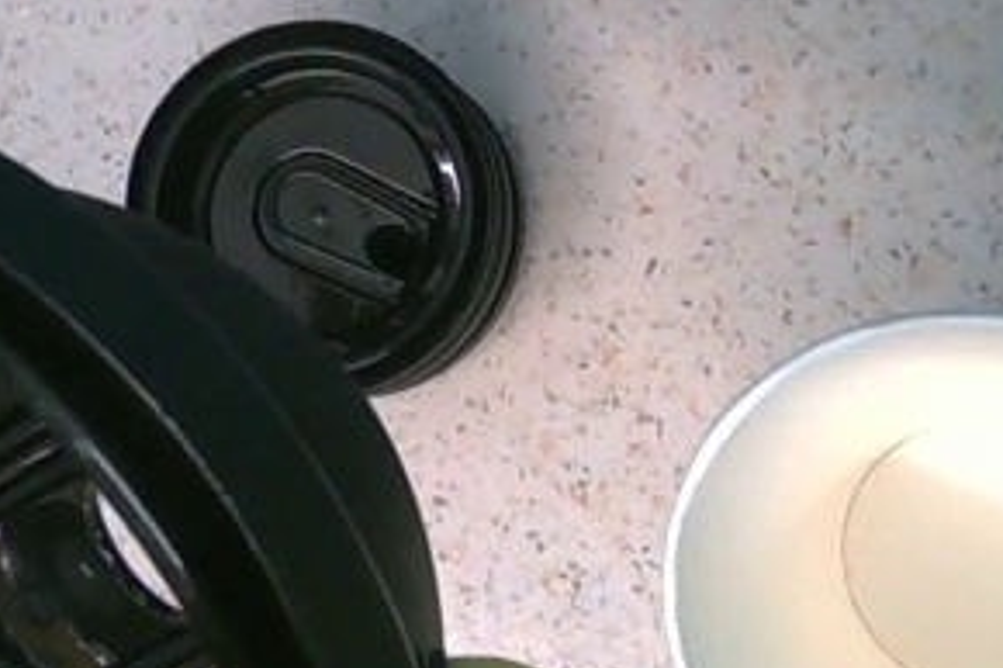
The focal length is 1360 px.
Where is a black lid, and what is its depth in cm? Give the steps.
Location: (316, 150)
Endpoints: (193, 67), (501, 303)
Size in pixels = √((501 − 193)² + (303 − 67)²) = 388 px
True size ≈ 9.3 cm
Depth = focal length × true size / size in pixels = 1360 × 9.3 / 388 = 32.6 cm
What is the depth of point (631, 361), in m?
0.338
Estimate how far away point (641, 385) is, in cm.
33.6
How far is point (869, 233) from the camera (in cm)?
31.6
